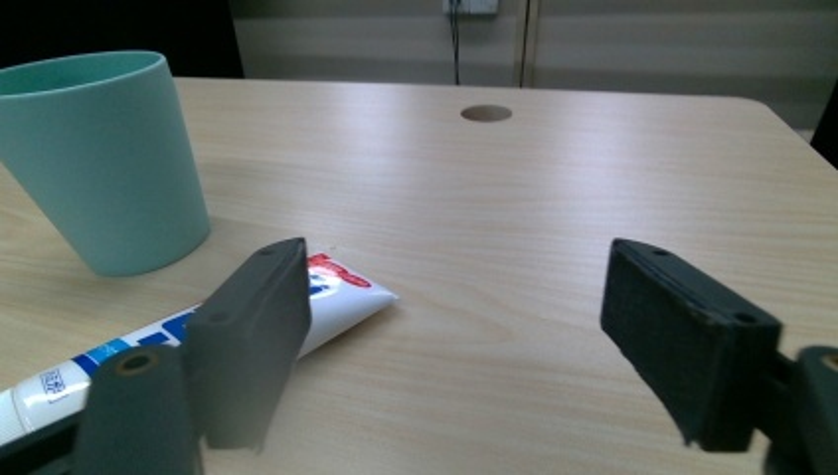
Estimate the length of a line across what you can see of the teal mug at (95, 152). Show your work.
Actual size ≈ 12.3 cm
Endpoints: (71, 56), (125, 273)
Apparent size = sqrt((125 - 71)^2 + (273 - 56)^2) = 224 px
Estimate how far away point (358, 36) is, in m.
1.484
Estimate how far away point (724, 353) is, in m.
0.064
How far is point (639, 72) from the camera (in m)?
1.263
